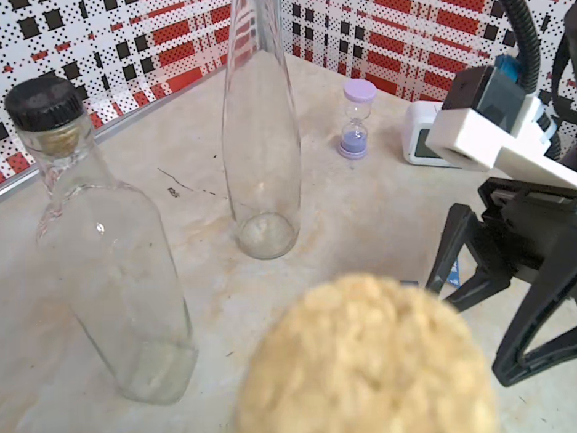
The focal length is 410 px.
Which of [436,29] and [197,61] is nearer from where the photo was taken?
[436,29]

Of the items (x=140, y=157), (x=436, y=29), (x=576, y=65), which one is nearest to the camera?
(x=576, y=65)

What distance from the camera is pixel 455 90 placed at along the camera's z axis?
0.703ft

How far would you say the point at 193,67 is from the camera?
2.488 feet

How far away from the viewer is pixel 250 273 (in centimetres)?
46.7

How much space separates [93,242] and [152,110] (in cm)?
47.5

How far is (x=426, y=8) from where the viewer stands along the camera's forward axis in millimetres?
629

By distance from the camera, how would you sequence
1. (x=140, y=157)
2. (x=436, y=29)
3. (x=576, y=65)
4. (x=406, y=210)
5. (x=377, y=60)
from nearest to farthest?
(x=576, y=65) → (x=406, y=210) → (x=140, y=157) → (x=436, y=29) → (x=377, y=60)

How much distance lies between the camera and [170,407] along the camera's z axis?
0.382 metres

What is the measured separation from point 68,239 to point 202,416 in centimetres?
20.0

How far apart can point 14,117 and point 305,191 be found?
1.225 feet

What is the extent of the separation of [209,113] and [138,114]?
0.107m

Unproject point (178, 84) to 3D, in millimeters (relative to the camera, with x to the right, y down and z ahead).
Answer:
(-183, -217, 743)

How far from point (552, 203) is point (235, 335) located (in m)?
0.307

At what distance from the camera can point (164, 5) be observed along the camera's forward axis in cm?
66.3

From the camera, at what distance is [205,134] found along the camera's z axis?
625 mm

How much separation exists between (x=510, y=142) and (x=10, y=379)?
43.4cm

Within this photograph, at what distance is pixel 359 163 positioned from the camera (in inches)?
22.90

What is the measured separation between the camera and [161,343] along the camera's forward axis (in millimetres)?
334

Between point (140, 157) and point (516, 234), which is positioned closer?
point (516, 234)

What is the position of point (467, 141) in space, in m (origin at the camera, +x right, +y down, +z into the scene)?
(0.091, -0.036, 0.198)

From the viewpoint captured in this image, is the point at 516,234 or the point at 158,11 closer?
the point at 516,234

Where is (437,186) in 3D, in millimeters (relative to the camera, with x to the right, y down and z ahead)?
(209, -39, 551)
